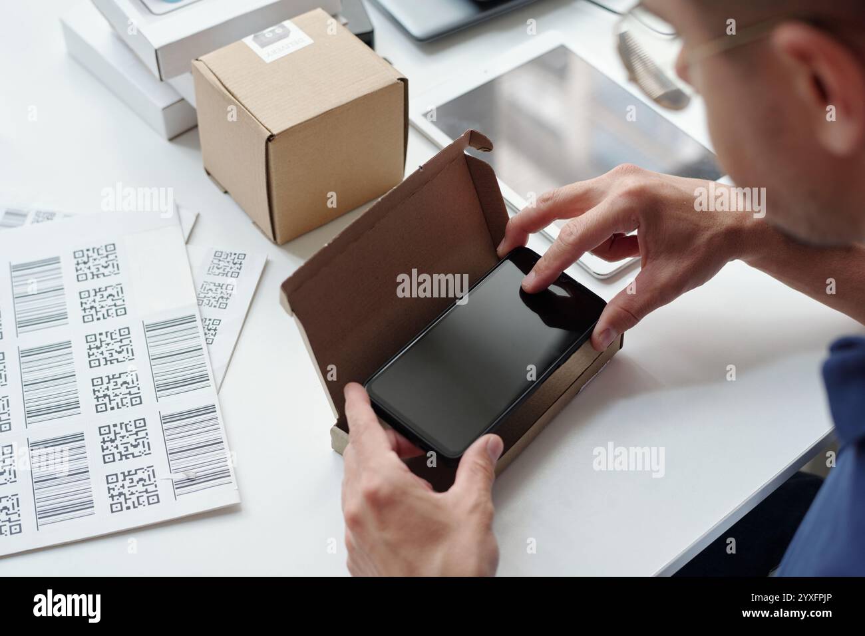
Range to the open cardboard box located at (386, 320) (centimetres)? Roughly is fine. It's about 73 centimetres away.
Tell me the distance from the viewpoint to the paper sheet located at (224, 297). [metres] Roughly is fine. Around 0.80 metres.
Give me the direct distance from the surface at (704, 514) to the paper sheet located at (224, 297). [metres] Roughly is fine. Roughly 0.31 metres.
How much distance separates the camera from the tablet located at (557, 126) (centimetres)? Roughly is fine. Roughly 90 centimetres.
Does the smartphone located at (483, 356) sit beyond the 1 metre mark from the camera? no
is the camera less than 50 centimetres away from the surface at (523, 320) no
